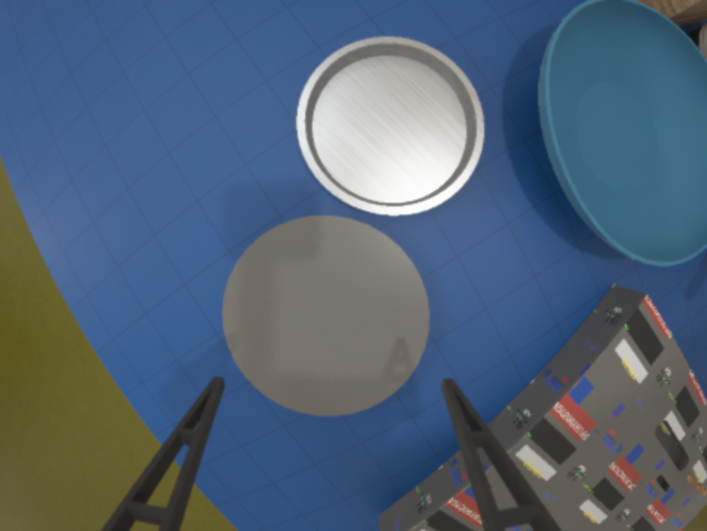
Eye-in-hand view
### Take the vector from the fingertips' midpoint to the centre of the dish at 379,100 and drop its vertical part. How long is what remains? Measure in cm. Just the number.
9.4

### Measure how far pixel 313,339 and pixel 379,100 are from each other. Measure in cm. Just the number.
11.1

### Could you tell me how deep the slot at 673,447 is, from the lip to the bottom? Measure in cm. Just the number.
1.0

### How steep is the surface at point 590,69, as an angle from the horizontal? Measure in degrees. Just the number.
26

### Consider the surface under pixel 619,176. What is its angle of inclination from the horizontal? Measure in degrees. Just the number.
0

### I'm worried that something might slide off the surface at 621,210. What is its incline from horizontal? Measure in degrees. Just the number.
29

